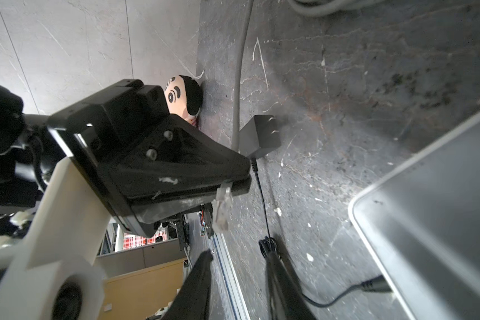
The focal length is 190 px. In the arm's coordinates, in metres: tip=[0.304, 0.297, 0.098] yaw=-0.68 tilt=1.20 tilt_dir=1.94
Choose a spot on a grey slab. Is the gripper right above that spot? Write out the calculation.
Grey slab: at (445, 217)
Where the gripper would land: (236, 260)
Gap right in the image ≈ 0.055 m
Gap up in the image ≈ 0.028 m
Image right, in the arm's axes = (cos(yaw), sin(yaw)) = (cos(-0.68), sin(-0.68)) = (0.778, -0.629)
Image up, in the arm's axes = (-sin(yaw), cos(yaw)) = (0.629, 0.778)
Move = gap right · image right + gap up · image up = 0.055 · (0.778, -0.629) + 0.028 · (0.629, 0.778) = (0.060, -0.013) m
New position = tip + move = (0.304, 0.297) + (0.060, -0.013) = (0.364, 0.284) m
Distance to move = √(0.060² + (-0.013)²) = 0.061 m
Lined up (within 0.02 m)? 0.061 ≥ 0.02, so no
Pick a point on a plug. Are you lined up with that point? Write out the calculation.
Plug: at (224, 210)
Where the gripper would land: (236, 260)
Gap right in the image ≈ -0.021 m
Gap up in the image ≈ 0.019 m
Image right, in the arm's axes = (cos(yaw), sin(yaw)) = (cos(-0.68), sin(-0.68)) = (0.778, -0.629)
Image up, in the arm's axes = (-sin(yaw), cos(yaw)) = (0.629, 0.778)
Move = gap right · image right + gap up · image up = -0.021 · (0.778, -0.629) + 0.019 · (0.629, 0.778) = (-0.004, 0.028) m
New position = tip + move = (0.304, 0.297) + (-0.004, 0.028) = (0.300, 0.325) m
Distance to move = √((-0.004)² + 0.028²) = 0.028 m
Lined up (within 0.02 m)? 0.028 ≥ 0.02, so no
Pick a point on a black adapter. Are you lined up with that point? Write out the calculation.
Black adapter: at (260, 136)
Where the gripper would land: (236, 260)
Gap right in the image ≈ -0.075 m (measured parallel to the ground, though from here the point appears right of the landing spot)
Gap up in the image ≈ 0.068 m
Image right, in the arm's axes = (cos(yaw), sin(yaw)) = (cos(-0.68), sin(-0.68)) = (0.778, -0.629)
Image up, in the arm's axes = (-sin(yaw), cos(yaw)) = (0.629, 0.778)
Move = gap right · image right + gap up · image up = -0.075 · (0.778, -0.629) + 0.068 · (0.629, 0.778) = (-0.016, 0.100) m
New position = tip + move = (0.304, 0.297) + (-0.016, 0.100) = (0.288, 0.397) m
Distance to move = √((-0.016)² + 0.100²) = 0.101 m
Lined up (within 0.02 m)? 0.101 ≥ 0.02, so no
